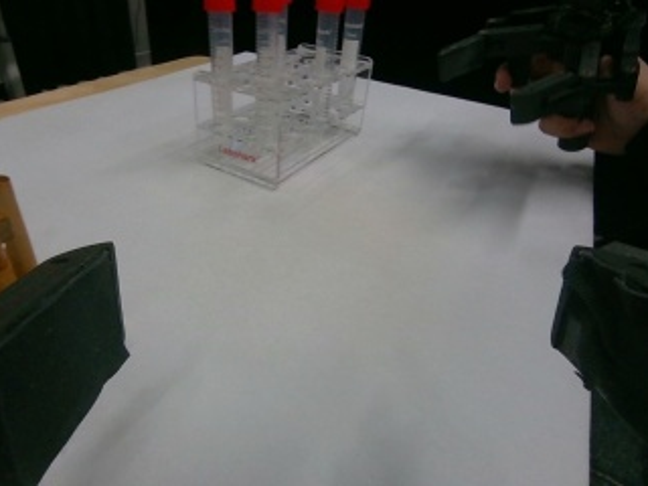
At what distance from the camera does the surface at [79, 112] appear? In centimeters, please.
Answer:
Around 42.1cm.
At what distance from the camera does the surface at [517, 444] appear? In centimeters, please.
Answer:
Around 18.1cm.
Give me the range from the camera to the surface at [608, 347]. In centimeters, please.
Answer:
Around 7.5cm.
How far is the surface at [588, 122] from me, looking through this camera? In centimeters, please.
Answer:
Around 37.4cm.
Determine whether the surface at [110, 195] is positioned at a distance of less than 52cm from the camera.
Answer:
Yes.
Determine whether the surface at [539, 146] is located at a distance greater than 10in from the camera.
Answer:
Yes.
